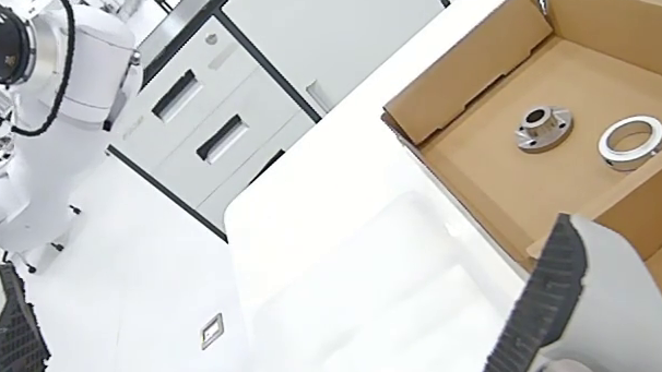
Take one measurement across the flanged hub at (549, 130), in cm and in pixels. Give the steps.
True span ≈ 5.1 cm
Edge pixels: (516, 130), (570, 130)
Span in pixels = 570 − 516 = 54 px
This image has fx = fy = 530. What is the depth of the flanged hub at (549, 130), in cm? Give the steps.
Depth = focal length × true span / span in pixels = 530 × 5.1 / 54 = 50.1 cm
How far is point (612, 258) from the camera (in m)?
0.087
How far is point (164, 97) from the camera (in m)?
1.065
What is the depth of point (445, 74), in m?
0.606
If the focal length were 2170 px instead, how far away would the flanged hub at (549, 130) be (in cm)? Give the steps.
Depth = focal length × true span / span in pixels = 2170 × 5.1 / 54 = 204.9 cm
